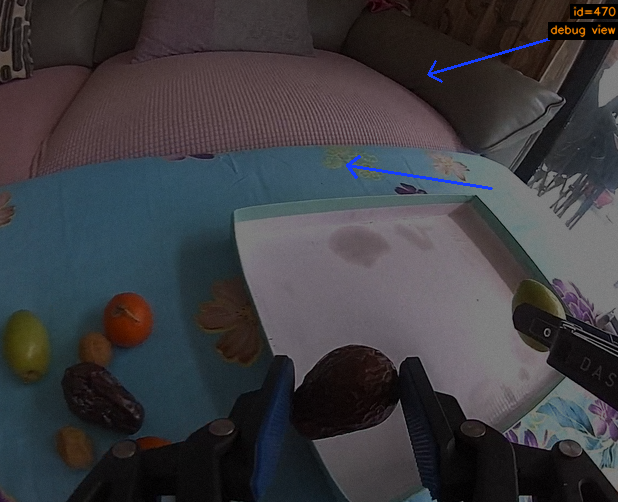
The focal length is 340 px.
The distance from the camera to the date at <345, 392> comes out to 11 cm.
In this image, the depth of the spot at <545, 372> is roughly 24 cm.
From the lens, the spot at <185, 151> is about 39 cm away.
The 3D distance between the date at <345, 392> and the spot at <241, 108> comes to 43 cm.
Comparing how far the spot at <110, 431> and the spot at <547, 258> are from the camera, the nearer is the spot at <110, 431>.
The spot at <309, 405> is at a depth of 11 cm.
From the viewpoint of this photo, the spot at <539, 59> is 64 cm away.
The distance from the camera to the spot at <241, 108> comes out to 44 cm.
